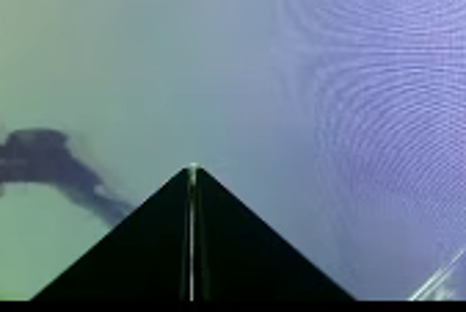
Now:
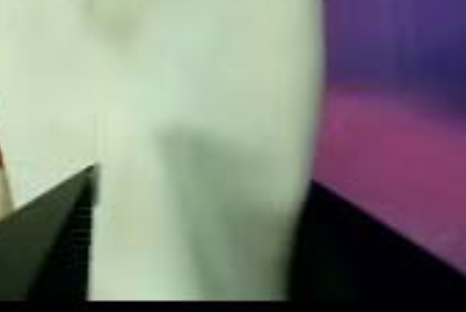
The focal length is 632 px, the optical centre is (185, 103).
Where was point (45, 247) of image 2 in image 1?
on the gripper
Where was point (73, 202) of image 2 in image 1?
on the gripper
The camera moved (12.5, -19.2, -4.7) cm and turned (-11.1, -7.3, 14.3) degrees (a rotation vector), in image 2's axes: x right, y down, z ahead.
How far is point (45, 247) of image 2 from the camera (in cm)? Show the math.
Same point in image 1: it moves with the camera, so can't triangulate
Depth: about 12.5 cm
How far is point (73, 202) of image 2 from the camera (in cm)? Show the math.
Same point in image 1: it moves with the camera, so can't triangulate
Depth: about 14.3 cm
